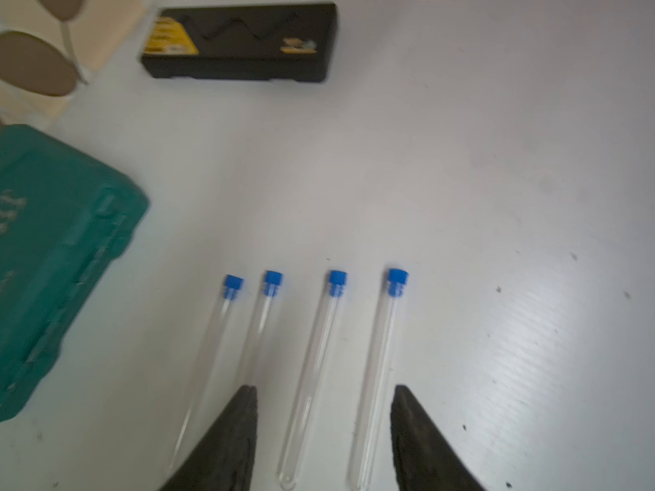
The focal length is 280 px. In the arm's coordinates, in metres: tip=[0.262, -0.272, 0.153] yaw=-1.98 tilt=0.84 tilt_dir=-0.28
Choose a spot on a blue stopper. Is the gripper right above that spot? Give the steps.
Blue stopper: pixel (397, 278)
Where the gripper would land: (349, 374)
Gap right in the image ≈ 0.043 m
Gap up in the image ≈ 0.071 m
Image right, in the arm's axes = (cos(yaw), sin(yaw)) = (cos(-1.98), sin(-1.98)) = (-0.398, -0.917)
Image up, in the arm's axes = (-sin(yaw), cos(yaw)) = (0.917, -0.398)
Move = gap right × image right + gap up × image up = 0.043 × (-0.398, -0.917) + 0.071 × (0.917, -0.398) = (0.048, -0.068) m
Goal = tip + move = (0.262, -0.272) + (0.048, -0.068) = (0.310, -0.340) m
Length of the move = √(0.048² + (-0.068)²) = 0.083 m
Lined up (within 0.02 m)? 0.083 ≥ 0.02, so no
